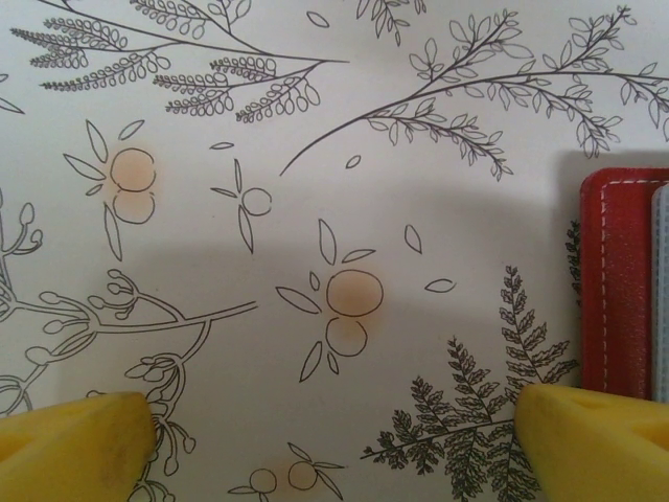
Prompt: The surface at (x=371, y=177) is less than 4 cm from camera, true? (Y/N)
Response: N

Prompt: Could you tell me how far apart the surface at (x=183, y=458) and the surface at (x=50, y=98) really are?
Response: 8.8 cm

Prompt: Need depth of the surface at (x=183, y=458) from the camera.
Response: 9.3 cm

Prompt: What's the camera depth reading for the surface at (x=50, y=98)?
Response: 9.3 cm

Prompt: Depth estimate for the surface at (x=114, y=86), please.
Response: 9.3 cm

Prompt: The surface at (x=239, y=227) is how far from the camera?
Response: 9.3 cm

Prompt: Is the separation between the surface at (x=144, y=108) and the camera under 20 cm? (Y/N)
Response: Y

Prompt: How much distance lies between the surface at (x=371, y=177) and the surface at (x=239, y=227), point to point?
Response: 3.2 cm

